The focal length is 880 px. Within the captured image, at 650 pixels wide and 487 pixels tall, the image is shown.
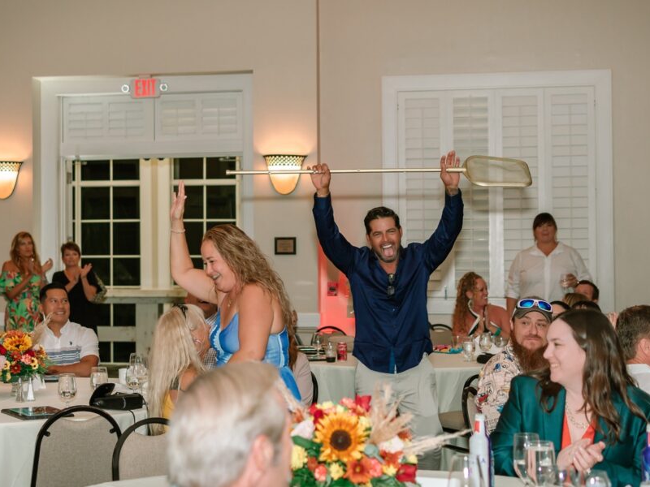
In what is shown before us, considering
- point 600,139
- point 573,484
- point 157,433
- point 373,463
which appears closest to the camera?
point 373,463

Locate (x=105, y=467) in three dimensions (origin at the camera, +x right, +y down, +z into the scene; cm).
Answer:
(-100, 103, 401)

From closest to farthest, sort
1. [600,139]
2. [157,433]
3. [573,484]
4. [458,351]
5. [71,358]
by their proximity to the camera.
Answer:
[573,484] → [157,433] → [71,358] → [458,351] → [600,139]

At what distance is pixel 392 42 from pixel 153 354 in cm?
584

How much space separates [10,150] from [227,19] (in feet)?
8.84

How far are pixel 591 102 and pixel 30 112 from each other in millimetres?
5786

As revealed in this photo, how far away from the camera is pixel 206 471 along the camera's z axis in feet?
5.40

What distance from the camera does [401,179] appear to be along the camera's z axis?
8897mm

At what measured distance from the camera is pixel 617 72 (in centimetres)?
866

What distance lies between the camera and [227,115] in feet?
30.4

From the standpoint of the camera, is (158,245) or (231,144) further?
(158,245)

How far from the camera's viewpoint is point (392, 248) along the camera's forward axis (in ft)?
17.0

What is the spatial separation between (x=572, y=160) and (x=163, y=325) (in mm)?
5837

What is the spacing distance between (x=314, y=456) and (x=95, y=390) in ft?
8.47

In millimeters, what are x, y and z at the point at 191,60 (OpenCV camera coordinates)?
(-1373, -1883, 9025)

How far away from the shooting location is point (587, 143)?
8.65 meters

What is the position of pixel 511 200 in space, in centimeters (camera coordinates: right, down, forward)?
(187, -43, 877)

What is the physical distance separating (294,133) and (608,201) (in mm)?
3178

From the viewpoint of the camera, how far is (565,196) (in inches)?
341

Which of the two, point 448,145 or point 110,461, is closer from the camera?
point 110,461

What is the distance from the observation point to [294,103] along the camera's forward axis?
29.0 ft

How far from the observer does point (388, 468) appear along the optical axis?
2.19 m

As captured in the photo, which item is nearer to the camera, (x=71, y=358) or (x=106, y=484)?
(x=106, y=484)
